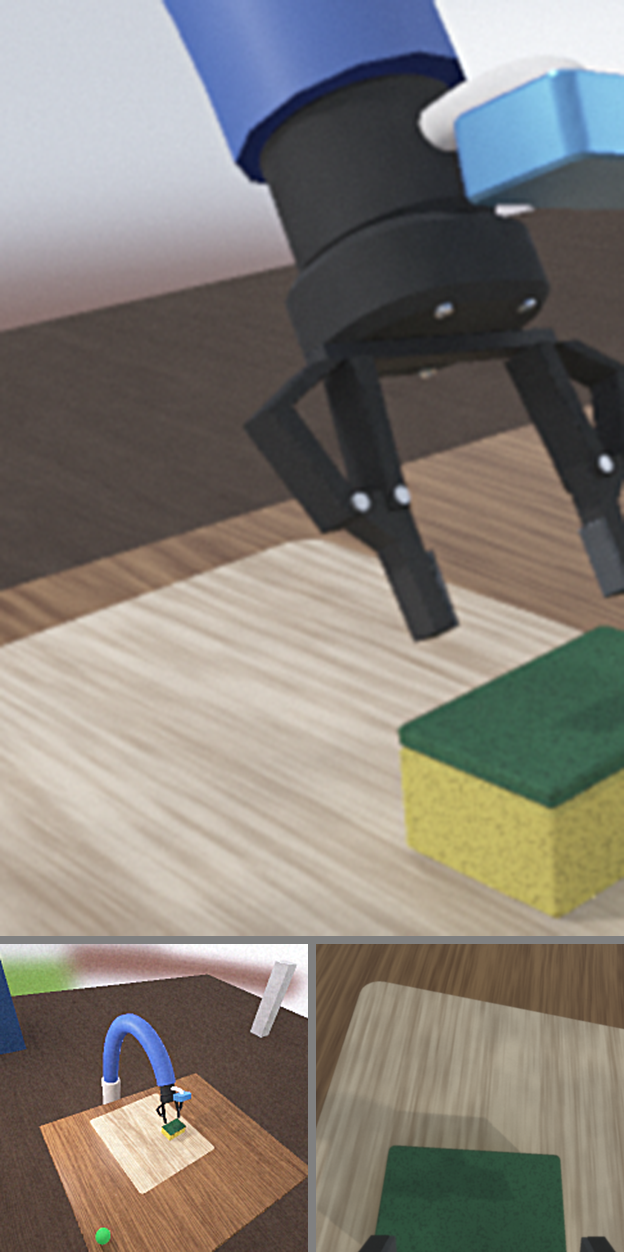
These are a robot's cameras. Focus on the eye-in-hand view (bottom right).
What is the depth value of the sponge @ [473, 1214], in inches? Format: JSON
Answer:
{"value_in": 5.0}
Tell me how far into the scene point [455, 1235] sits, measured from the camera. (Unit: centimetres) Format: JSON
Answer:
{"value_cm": 12.2}
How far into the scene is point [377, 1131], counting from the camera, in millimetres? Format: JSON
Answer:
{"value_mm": 175}
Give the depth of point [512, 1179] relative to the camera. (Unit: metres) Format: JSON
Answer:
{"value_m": 0.134}
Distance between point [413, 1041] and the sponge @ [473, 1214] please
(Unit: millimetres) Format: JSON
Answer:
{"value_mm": 129}
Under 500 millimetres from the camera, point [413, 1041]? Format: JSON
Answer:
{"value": true}
